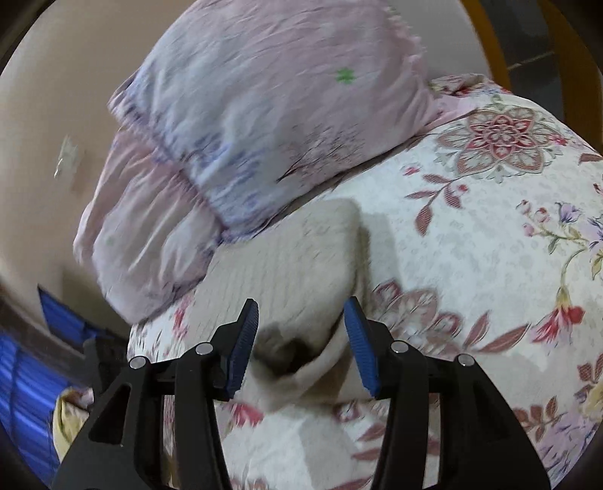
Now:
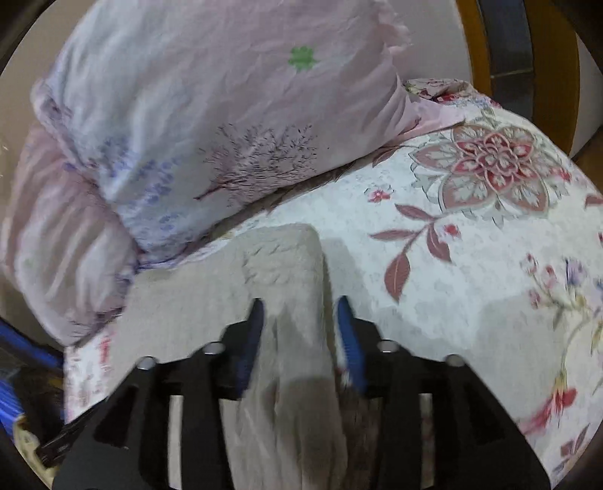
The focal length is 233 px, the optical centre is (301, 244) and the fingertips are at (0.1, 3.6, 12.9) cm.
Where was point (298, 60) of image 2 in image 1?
[342, 78]
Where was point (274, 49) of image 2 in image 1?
[325, 71]
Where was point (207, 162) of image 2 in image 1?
[285, 152]
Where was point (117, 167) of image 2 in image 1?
[210, 158]
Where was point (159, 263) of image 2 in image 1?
[240, 235]
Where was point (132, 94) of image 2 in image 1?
[223, 103]
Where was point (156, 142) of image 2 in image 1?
[245, 137]
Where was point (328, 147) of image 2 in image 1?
[372, 138]
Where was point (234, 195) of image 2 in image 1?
[305, 178]
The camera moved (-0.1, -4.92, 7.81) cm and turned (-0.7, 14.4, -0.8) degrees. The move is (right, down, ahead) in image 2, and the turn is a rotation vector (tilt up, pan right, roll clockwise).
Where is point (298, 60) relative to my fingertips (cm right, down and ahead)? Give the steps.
Match in image 1: (342, 78)
Lens distortion: too large to triangulate
Depth ~ 15.0 cm
Right of the camera ~ -0.2 cm
Down from the camera ~ -15.4 cm
Offset = (right, down, depth) - fingertips = (-0.2, -15.4, 15.0) - (0.1, 3.6, 12.9) = (-0.3, -19.0, 2.1) cm
Between the fingers? no
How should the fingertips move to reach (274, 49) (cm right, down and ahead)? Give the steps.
Match in image 1: (325, 71)
Lens distortion: too large to triangulate
Depth ~ 14.1 cm
Right of the camera ~ -2.2 cm
Down from the camera ~ -16.2 cm
Offset = (right, down, depth) - fingertips = (-2.2, -16.2, 14.1) - (0.1, 3.6, 12.9) = (-2.3, -19.8, 1.2) cm
Between the fingers? no
